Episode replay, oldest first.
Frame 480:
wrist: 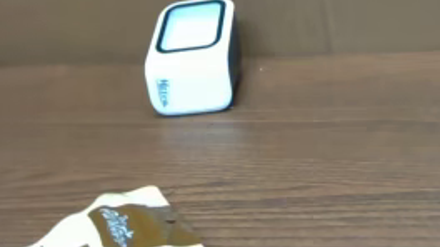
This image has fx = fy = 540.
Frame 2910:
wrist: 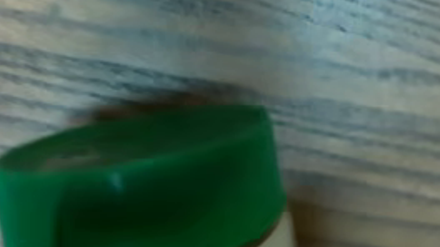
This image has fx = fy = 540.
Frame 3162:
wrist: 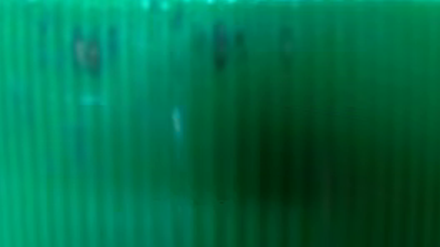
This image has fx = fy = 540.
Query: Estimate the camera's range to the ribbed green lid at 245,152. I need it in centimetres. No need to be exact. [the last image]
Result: 5 centimetres
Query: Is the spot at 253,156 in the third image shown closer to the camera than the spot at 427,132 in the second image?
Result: Yes
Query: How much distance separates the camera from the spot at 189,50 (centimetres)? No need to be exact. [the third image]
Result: 5 centimetres
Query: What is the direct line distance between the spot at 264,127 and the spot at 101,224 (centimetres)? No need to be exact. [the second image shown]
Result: 5 centimetres
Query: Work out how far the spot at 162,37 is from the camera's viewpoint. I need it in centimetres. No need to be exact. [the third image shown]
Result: 5 centimetres
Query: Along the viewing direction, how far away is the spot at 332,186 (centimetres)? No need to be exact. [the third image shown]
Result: 5 centimetres
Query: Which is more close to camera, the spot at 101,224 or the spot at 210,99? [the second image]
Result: The spot at 101,224
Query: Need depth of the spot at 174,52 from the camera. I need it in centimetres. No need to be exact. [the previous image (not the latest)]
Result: 16 centimetres
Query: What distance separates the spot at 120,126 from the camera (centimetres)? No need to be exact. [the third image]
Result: 5 centimetres
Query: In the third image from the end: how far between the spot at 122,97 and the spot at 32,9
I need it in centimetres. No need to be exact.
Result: 24 centimetres
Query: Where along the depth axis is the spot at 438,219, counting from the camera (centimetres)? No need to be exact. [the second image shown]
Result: 17 centimetres
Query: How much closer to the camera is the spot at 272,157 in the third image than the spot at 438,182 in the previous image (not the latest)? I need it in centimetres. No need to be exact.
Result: 12 centimetres
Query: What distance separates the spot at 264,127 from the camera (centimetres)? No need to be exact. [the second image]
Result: 15 centimetres
